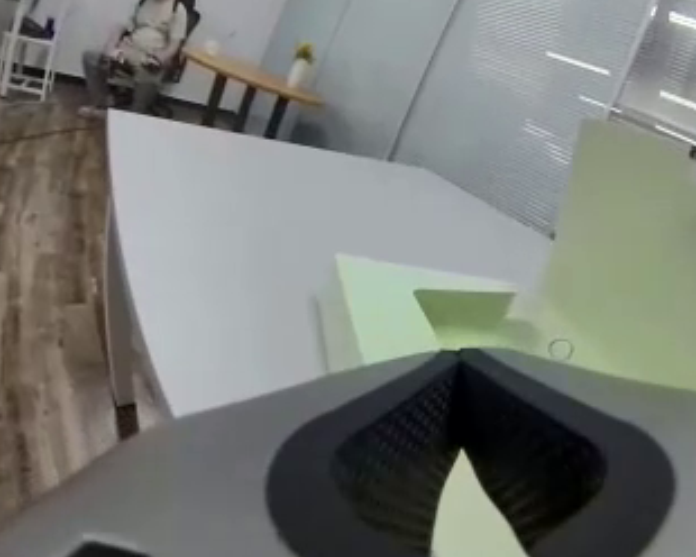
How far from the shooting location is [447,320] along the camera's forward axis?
1.147ft

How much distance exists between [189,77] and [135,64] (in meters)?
0.86

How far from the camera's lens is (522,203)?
134.9cm

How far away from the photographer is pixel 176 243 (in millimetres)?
331

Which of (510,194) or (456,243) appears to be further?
(510,194)

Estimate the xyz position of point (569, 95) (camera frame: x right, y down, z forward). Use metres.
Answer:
(0.937, -0.766, 1.102)

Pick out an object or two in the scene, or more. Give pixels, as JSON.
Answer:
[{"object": "box", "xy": [391, 302]}]

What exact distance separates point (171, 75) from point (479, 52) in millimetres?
2252

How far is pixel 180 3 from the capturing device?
1898mm

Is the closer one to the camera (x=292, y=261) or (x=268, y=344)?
(x=268, y=344)

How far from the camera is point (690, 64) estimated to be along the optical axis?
0.70m

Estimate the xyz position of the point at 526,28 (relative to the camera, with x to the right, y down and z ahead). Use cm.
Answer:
(81.4, -118.3, 116.7)

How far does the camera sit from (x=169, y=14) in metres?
1.88

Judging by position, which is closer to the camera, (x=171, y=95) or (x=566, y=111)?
(x=566, y=111)

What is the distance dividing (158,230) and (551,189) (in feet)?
4.68

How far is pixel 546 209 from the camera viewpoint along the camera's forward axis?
1.27 m

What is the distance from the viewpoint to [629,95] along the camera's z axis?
3.013 ft

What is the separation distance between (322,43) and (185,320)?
2.63 meters
